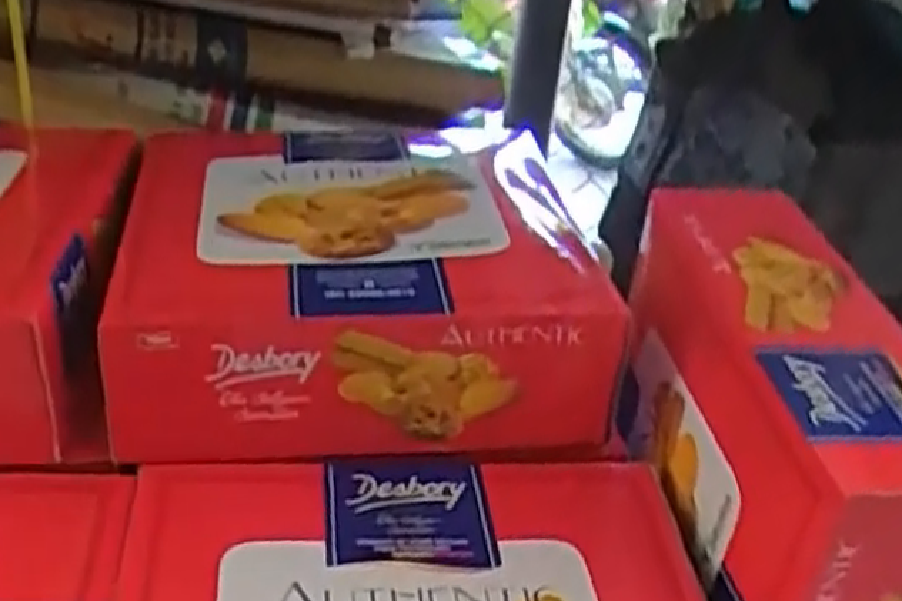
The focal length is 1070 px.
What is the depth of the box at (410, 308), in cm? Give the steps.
Edges: (99, 328), (629, 314)
Real size: about 32.5 cm
Apparent size = sqrt((629 - 99)^2 + (328 - 314)^2) = 530 px
Distance from the camera = focal length * real size / apparent size = 1070 * 32.5 / 530 = 65.6 cm
